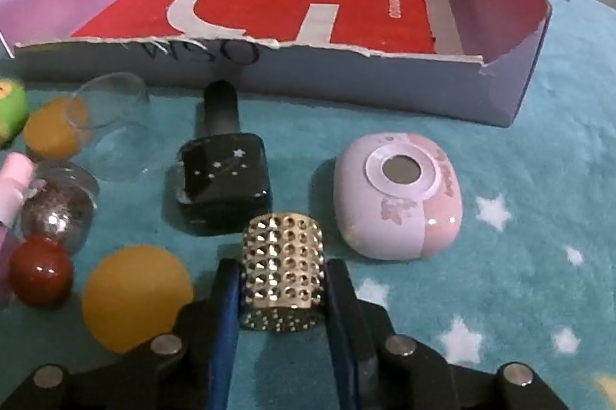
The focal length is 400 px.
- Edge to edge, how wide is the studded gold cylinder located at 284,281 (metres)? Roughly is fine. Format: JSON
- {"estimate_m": 0.02}
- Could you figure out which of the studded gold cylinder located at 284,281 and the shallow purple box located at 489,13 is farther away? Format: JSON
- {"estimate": "shallow purple box"}
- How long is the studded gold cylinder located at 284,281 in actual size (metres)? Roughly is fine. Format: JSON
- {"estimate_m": 0.04}
